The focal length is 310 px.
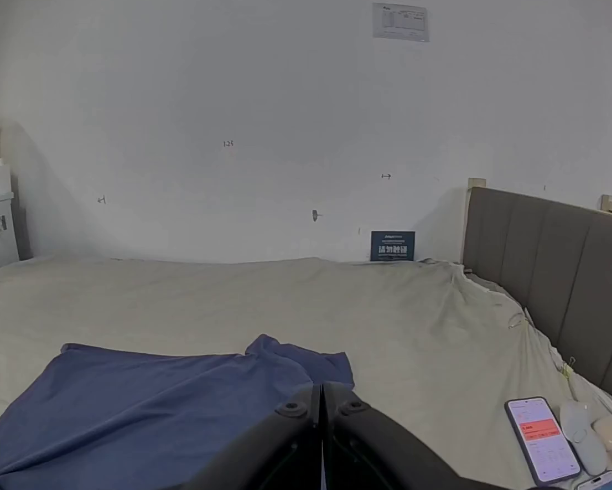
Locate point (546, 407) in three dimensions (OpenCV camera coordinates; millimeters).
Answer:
(377, 259, 355)

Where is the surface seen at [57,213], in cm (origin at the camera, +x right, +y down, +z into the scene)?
(-127.7, -16.5, 129.3)

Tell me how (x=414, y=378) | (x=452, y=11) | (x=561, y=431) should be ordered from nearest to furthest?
(x=561, y=431) → (x=414, y=378) → (x=452, y=11)

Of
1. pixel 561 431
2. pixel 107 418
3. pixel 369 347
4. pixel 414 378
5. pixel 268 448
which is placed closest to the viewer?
pixel 268 448

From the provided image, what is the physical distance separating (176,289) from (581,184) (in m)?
1.733

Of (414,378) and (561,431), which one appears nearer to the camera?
(561,431)

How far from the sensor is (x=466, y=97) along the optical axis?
3.435 feet

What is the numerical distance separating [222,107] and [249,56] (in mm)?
227

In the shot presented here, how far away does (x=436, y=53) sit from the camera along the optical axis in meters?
1.015

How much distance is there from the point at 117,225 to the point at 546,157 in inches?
76.13

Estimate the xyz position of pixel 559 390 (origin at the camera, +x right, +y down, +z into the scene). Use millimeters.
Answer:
(428, 249, 379)

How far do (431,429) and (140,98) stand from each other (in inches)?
57.81

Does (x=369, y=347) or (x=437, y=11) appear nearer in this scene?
(x=369, y=347)

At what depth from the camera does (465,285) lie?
83.0 centimetres

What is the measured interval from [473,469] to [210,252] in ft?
3.858

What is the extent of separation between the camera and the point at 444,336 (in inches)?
23.81

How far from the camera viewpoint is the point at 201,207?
4.038ft

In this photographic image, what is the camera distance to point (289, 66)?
107.7cm

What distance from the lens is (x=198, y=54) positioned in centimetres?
108.1

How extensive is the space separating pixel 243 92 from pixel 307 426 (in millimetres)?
1239

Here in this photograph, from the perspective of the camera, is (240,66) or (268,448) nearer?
(268,448)

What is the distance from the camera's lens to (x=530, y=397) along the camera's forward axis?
387 mm

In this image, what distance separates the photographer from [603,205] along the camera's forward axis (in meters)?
1.070
